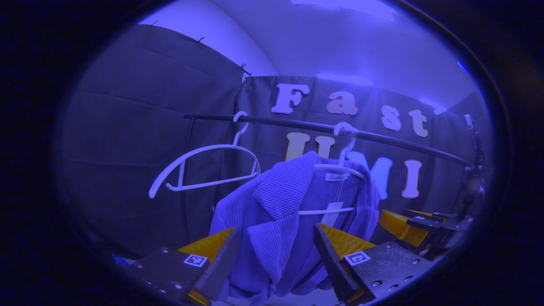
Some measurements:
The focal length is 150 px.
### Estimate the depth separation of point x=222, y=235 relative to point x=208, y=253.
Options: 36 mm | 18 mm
36 mm

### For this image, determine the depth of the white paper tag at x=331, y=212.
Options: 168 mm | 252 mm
252 mm

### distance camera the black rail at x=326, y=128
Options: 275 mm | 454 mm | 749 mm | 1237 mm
275 mm

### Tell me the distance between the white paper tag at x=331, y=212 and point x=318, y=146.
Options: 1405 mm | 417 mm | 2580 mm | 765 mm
765 mm

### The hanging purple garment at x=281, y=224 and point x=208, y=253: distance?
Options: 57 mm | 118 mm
118 mm

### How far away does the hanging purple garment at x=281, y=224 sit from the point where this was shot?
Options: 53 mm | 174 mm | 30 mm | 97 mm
174 mm

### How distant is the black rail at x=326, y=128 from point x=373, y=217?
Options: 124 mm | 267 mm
267 mm

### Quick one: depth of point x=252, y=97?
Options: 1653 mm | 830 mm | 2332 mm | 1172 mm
1172 mm

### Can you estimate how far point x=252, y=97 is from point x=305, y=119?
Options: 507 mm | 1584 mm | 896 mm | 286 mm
507 mm

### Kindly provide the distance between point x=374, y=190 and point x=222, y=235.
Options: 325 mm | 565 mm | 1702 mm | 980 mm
325 mm

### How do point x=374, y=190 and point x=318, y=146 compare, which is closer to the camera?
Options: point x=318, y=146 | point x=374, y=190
point x=374, y=190

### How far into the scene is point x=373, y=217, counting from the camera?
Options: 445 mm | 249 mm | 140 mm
249 mm

